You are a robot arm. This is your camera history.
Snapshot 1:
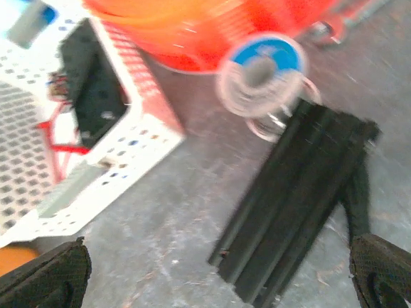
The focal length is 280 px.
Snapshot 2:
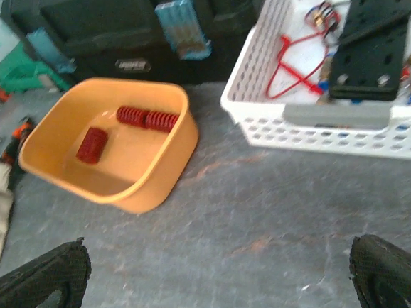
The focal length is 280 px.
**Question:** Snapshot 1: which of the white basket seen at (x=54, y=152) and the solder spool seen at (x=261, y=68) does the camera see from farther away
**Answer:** white basket

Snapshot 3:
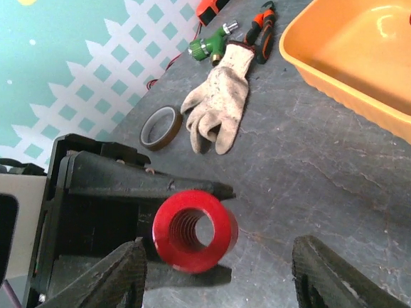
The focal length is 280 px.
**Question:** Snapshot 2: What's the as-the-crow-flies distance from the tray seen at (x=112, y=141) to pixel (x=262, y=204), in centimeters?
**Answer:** 25.5

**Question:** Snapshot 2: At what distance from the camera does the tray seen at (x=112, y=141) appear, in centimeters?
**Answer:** 42.3

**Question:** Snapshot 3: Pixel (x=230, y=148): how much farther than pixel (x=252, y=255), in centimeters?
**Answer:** 9.9

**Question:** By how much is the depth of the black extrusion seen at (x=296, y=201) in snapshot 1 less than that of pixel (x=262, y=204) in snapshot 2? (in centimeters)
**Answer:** 9.3

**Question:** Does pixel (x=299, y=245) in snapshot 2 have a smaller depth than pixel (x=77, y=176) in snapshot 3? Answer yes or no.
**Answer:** no

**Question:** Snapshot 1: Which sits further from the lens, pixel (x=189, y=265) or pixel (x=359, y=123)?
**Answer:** pixel (x=189, y=265)

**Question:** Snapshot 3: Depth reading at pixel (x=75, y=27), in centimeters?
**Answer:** 55.8

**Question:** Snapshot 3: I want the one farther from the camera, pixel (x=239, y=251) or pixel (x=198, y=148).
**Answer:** pixel (x=198, y=148)

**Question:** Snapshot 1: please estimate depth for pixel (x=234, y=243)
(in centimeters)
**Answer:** 21.2

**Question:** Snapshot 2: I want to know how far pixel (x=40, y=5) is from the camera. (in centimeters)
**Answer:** 37.2

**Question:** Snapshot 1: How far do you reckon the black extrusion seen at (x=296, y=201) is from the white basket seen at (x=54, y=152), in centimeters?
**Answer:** 34.1

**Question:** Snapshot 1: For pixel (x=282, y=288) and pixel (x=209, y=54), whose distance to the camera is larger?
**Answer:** pixel (x=209, y=54)

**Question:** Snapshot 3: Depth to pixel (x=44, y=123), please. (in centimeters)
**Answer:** 61.4

